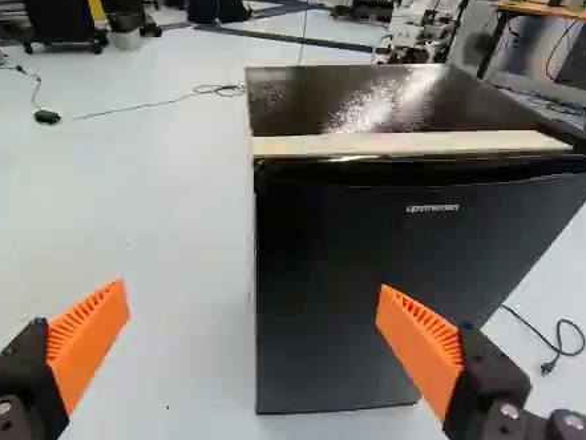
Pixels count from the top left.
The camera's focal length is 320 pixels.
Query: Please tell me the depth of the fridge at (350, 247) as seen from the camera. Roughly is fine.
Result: Around 48 centimeters.
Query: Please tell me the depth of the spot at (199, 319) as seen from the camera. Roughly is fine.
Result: Around 107 centimeters.
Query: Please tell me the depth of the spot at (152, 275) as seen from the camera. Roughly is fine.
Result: Around 119 centimeters.
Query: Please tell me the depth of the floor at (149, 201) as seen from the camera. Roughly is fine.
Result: Around 154 centimeters.
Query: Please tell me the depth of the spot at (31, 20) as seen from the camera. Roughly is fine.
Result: Around 325 centimeters.
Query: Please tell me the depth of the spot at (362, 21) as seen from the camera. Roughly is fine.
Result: Around 572 centimeters.
